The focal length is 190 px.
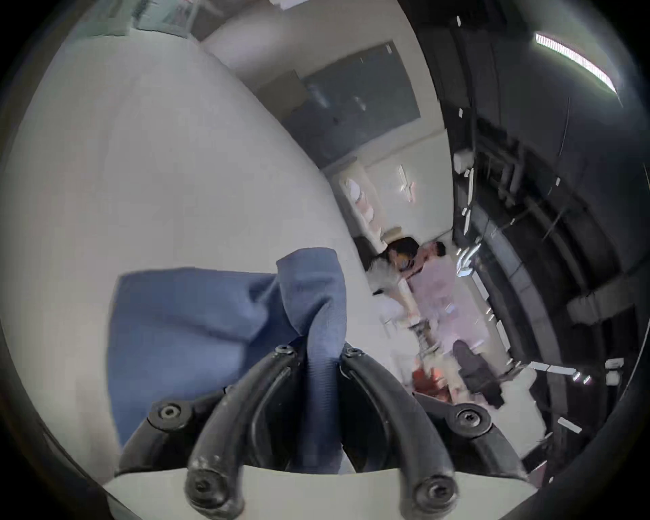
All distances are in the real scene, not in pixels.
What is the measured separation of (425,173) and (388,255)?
8.790 feet

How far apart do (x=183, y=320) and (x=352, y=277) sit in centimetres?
68.1

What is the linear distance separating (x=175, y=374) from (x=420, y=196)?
183.40 inches

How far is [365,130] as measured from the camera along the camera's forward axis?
252.0cm

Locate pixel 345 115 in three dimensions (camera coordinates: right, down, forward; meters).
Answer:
(0.288, -2.103, 2.283)

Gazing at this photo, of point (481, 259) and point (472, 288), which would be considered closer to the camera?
point (481, 259)

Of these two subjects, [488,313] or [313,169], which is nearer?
[313,169]

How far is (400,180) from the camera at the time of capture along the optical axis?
3430mm

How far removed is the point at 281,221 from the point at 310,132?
2.667 meters

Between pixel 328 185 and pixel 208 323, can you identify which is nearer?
pixel 208 323

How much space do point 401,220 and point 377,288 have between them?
3327 mm

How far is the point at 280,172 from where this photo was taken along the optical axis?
603 mm

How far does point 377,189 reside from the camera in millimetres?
3552

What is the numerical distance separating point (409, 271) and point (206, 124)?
73.60 inches

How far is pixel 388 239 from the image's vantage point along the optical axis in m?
4.758

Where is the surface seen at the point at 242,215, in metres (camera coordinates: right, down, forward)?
(-0.152, -0.082, 0.328)

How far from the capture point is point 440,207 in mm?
4270

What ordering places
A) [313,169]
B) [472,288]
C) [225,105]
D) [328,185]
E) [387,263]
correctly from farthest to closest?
[472,288]
[387,263]
[328,185]
[313,169]
[225,105]

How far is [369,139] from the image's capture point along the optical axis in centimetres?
266.4

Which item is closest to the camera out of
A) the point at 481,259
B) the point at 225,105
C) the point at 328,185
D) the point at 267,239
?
the point at 267,239

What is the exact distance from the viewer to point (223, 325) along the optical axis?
15.0 centimetres

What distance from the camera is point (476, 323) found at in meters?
4.563

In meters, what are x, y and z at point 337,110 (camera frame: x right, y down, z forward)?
(0.166, -2.126, 2.199)
